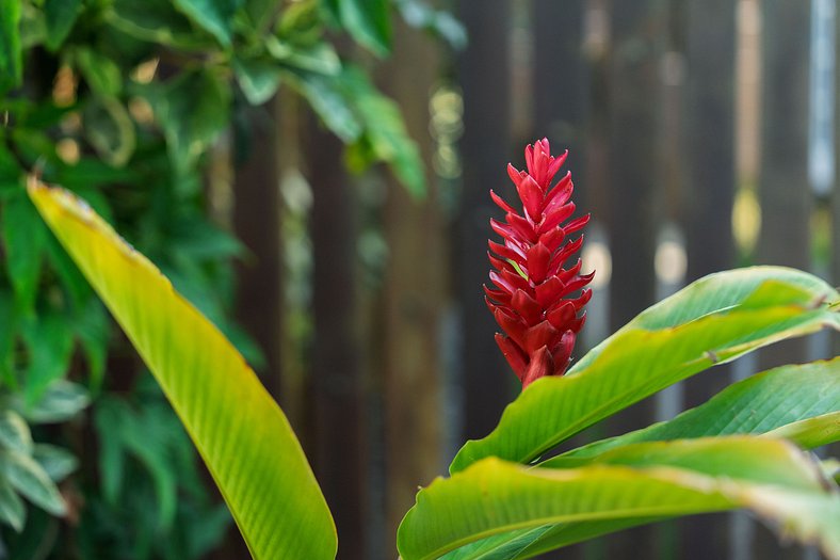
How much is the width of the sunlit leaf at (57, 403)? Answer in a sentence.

The sunlit leaf at (57, 403) is approximately 0.04 m in width.

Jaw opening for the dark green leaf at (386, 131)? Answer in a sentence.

The width of the dark green leaf at (386, 131) is 0.04 m.

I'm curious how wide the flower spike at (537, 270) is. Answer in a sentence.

The flower spike at (537, 270) is roughly 0.06 m across.

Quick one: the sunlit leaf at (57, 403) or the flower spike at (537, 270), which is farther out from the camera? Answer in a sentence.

Of the flower spike at (537, 270) and the sunlit leaf at (57, 403), the camera is farther from the sunlit leaf.

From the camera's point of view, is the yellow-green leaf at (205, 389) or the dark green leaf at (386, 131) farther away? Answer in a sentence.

In this photo, of the dark green leaf at (386, 131) and the yellow-green leaf at (205, 389), the more distant one is the dark green leaf.

